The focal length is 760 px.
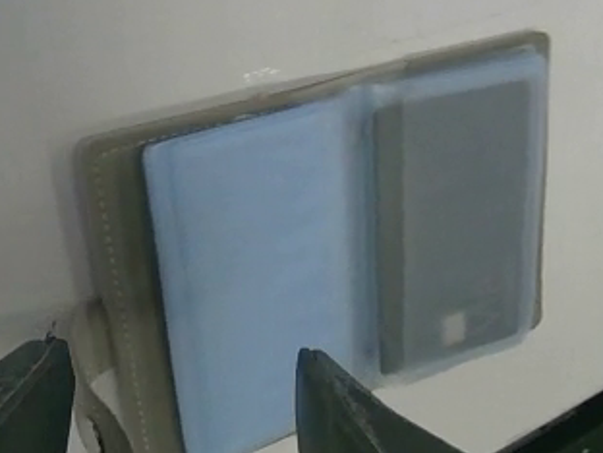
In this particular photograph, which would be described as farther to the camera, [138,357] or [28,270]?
[138,357]

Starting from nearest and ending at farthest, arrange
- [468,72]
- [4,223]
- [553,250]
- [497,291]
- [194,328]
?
[4,223]
[194,328]
[468,72]
[497,291]
[553,250]

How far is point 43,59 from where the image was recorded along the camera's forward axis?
0.537ft

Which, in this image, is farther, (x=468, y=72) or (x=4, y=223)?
(x=468, y=72)

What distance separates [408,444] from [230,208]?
4.18 inches

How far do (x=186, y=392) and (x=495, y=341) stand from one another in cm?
11.5

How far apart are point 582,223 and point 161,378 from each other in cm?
17.4

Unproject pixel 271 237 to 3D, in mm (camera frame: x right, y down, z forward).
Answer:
(-8, 3, 200)

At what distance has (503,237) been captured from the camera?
0.822ft

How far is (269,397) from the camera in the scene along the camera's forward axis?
0.215m

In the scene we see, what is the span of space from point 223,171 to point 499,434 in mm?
179

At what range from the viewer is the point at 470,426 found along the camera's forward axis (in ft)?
0.957

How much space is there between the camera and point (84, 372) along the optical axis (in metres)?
0.190

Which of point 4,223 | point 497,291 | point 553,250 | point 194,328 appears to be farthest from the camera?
point 553,250

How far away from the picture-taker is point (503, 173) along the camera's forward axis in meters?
0.242

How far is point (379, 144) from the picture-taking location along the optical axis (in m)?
0.214

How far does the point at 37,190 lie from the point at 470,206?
131 millimetres

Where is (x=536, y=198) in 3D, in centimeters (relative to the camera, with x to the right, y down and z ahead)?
(7.4, -0.8, 25.4)

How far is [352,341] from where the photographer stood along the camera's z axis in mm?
228

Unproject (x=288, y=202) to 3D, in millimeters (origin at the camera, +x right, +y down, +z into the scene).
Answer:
(-4, -6, 201)

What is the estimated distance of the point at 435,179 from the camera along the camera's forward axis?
22.8 centimetres

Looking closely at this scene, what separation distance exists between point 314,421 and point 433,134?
125 millimetres

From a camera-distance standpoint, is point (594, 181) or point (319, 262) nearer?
point (319, 262)
